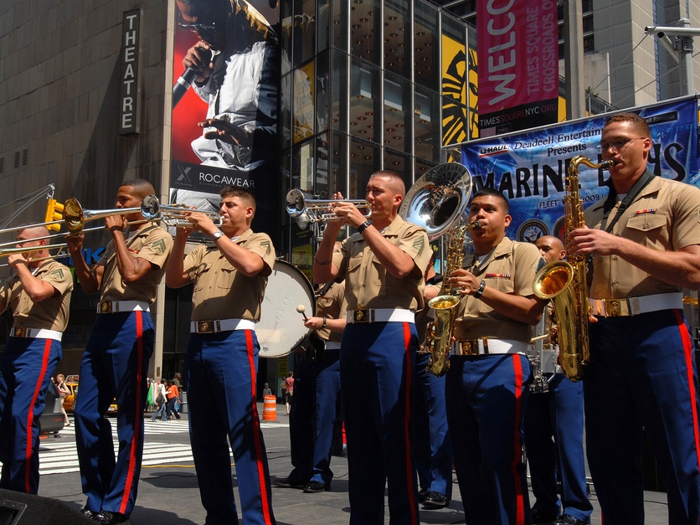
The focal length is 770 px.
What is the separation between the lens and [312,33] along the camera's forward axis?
3366cm

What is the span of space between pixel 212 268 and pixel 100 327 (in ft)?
3.40

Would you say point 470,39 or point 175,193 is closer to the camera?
point 175,193

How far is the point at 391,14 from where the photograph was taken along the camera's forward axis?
115 feet

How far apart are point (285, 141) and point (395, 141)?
16.5 ft

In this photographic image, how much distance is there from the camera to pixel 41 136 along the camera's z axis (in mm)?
39934

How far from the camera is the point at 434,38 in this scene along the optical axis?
37.0 metres

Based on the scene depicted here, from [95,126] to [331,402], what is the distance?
1255 inches

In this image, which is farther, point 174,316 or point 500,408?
point 174,316

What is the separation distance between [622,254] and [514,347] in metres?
1.05

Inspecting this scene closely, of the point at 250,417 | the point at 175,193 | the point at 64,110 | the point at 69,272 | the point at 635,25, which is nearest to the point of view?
the point at 250,417

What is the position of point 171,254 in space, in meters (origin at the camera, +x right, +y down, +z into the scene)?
(-1.36, -0.06, 5.81)

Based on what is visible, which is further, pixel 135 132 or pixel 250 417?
pixel 135 132

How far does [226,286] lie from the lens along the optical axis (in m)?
5.58

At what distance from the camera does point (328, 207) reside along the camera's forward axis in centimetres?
536

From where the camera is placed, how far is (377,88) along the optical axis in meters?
33.9

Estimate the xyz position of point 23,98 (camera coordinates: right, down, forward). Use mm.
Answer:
(-17929, -8998, 41717)

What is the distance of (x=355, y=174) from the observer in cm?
3274

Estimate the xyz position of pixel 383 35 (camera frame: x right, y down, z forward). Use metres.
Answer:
(1.48, -10.20, 34.42)

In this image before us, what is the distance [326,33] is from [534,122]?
2419cm

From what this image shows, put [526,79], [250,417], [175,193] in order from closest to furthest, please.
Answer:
[250,417] < [526,79] < [175,193]

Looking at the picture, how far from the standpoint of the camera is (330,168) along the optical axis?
105 ft

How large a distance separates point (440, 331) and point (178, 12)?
31.8 metres
